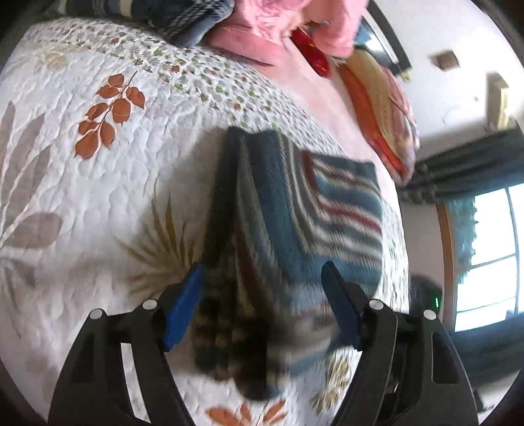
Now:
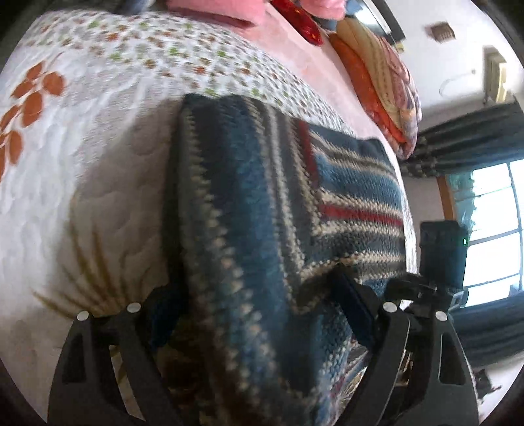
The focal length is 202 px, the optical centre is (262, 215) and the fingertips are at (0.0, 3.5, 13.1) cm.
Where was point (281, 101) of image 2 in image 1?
[292, 133]
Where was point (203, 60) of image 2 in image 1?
[238, 98]
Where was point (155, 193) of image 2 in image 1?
[208, 188]
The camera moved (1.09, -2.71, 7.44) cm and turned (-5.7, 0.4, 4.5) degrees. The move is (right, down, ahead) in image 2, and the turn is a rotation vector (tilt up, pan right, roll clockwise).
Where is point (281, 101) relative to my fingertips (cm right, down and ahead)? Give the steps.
Same point in image 1: (292, 133)
Lens distortion: too large to triangulate
Estimated depth ≈ 21.8 cm
Right of the camera ≈ 2.3 cm
Down from the camera ≈ -13.9 cm
Offset = (right, down, depth) - fingertips = (2.3, -13.9, 21.8) - (0.0, 3.5, 13.1) = (2.3, -17.4, 8.7) cm
Is that point where the fingertips would close? no
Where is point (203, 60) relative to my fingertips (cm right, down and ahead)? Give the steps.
Same point in image 1: (238, 98)
Lens distortion: too large to triangulate
Estimated depth ≈ 15.0 cm
Right of the camera ≈ -5.9 cm
Down from the camera ≈ -15.3 cm
Offset = (right, down, depth) - fingertips = (-5.9, -15.3, 15.0) - (0.0, 3.5, 13.1) = (-5.9, -18.8, 1.9) cm
Is that point where the fingertips would close? no
